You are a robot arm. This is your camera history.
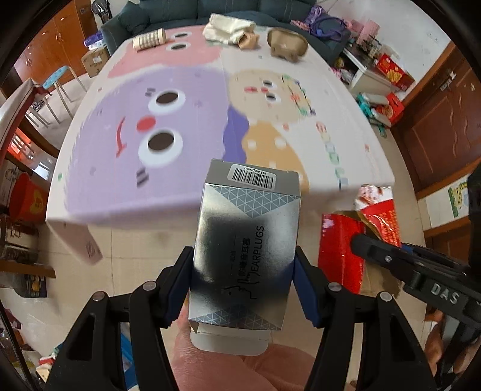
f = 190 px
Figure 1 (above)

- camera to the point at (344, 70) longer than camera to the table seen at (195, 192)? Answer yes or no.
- yes
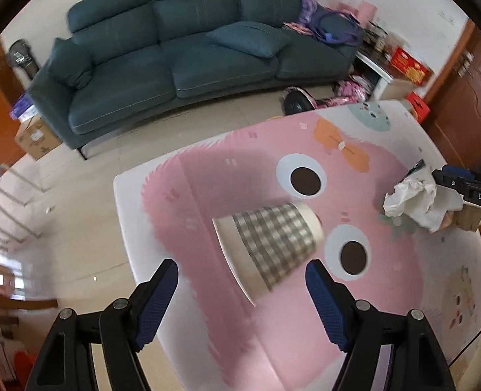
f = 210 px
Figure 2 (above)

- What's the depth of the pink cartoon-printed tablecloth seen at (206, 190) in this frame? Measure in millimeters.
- 240 mm
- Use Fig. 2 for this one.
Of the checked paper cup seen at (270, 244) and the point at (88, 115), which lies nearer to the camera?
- the checked paper cup seen at (270, 244)
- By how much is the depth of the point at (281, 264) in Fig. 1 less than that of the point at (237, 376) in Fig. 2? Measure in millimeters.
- 55 mm
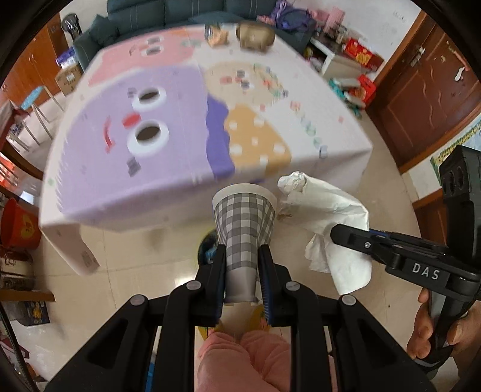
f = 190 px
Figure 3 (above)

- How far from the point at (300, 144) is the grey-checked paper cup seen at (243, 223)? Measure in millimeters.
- 213 mm
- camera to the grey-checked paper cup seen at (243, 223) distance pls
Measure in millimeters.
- 112 mm
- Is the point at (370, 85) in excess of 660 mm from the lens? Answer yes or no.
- yes
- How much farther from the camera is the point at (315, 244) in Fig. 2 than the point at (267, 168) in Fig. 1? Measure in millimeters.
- 63 mm
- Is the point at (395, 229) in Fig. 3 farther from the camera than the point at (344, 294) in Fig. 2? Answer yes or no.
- yes
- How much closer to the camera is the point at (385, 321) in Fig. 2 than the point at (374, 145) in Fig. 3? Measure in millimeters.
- 1241 mm
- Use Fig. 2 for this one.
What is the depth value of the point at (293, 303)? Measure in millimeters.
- 187 mm
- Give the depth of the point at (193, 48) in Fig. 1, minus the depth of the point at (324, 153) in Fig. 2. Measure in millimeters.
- 62 mm
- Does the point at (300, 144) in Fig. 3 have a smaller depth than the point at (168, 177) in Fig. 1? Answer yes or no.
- no
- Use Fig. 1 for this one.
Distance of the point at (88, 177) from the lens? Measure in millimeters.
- 212 mm
